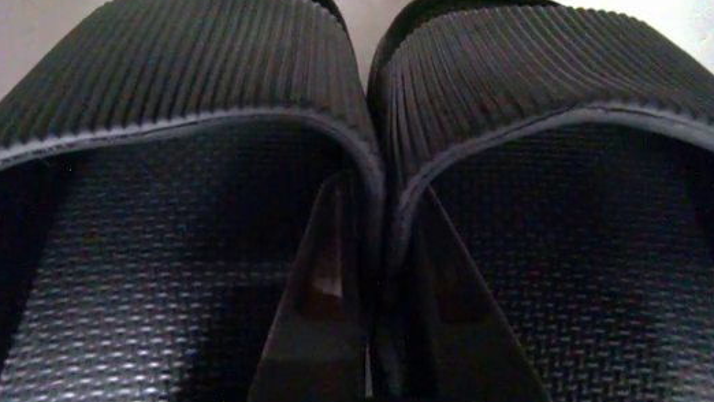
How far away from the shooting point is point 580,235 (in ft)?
0.732

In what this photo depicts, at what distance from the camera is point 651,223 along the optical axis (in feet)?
0.701

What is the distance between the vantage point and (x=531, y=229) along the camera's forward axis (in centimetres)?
21.9

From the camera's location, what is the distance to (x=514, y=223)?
0.219 meters
